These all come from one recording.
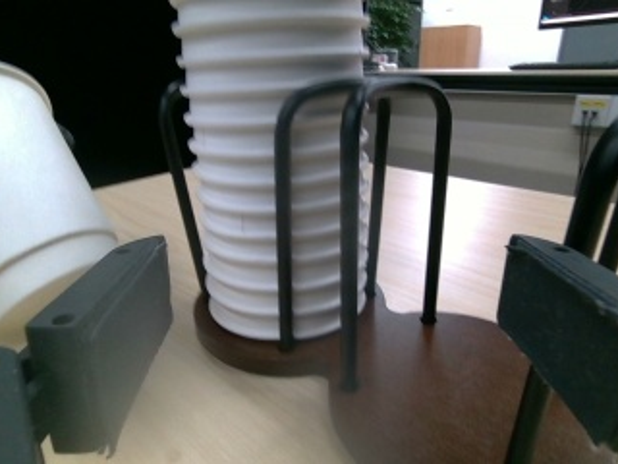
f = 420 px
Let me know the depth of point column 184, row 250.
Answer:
~33.3 cm.
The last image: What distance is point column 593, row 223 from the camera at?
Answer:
~8.7 cm.
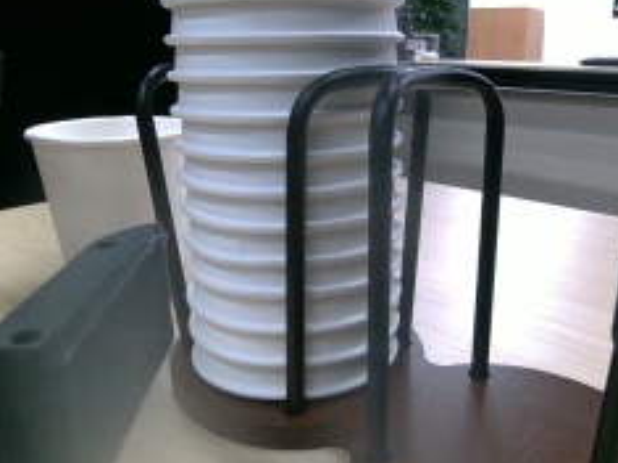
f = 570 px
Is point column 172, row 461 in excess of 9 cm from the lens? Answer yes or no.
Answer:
Yes.
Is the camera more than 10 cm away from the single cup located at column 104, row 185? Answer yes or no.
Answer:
Yes.
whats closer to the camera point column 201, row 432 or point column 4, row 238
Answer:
Point column 201, row 432.
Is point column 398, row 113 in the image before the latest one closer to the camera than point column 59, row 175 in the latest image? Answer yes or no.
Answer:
No.
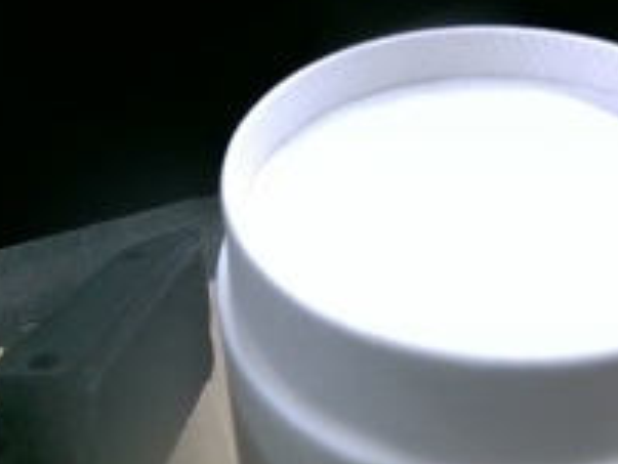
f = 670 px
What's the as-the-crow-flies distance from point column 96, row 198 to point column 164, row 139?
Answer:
~19.2 cm.
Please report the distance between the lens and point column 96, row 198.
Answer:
~139.1 cm.
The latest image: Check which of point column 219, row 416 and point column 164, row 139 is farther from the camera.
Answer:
Point column 164, row 139.
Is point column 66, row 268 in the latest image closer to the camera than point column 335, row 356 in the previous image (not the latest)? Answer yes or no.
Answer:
No.
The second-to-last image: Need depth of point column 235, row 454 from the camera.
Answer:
~20.3 cm.
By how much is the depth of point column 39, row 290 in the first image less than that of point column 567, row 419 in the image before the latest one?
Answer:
4.2 cm.
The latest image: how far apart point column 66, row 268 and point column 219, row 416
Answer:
~128.8 cm.
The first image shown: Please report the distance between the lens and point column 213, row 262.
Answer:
~20.4 cm.
